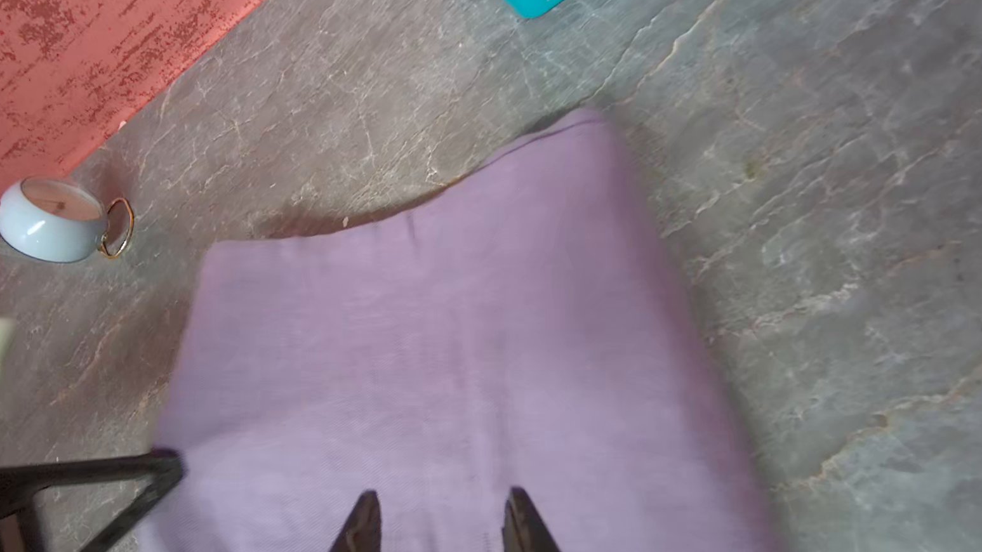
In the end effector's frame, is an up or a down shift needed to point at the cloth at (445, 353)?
down
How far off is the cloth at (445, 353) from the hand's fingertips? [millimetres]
139
